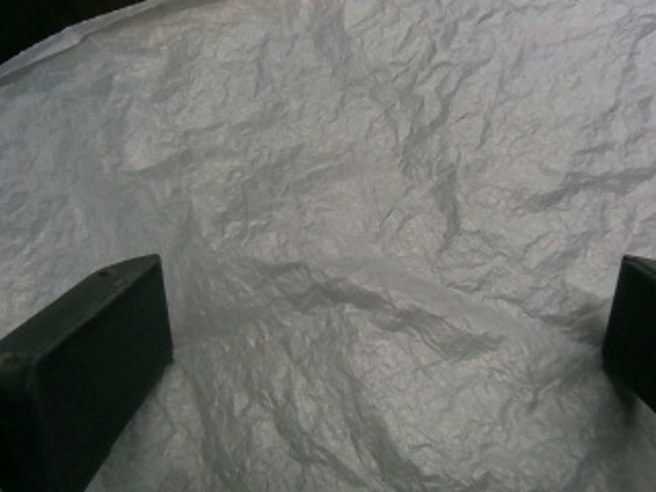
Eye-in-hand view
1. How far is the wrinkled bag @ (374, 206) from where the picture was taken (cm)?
around 13 cm
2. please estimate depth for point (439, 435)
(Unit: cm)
around 10 cm
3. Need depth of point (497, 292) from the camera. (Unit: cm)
around 12 cm
